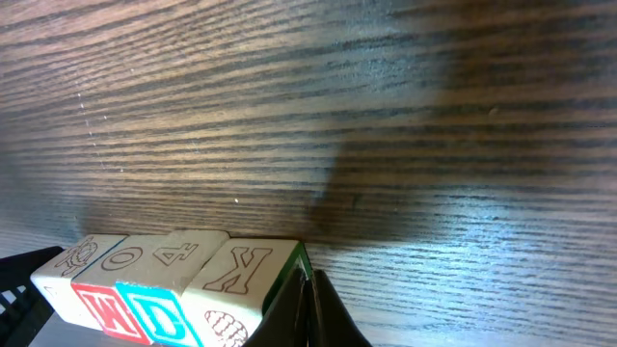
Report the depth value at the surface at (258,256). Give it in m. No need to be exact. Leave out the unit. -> 0.10
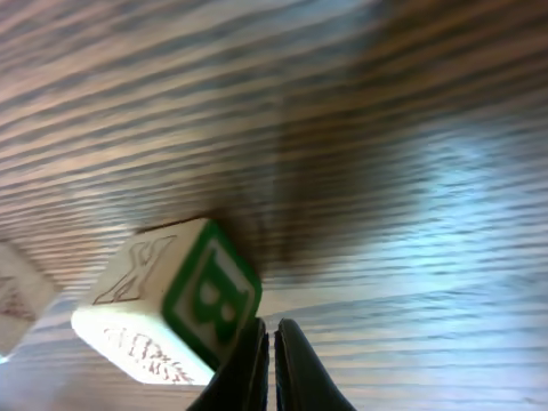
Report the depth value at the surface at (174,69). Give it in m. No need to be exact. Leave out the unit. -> 0.07
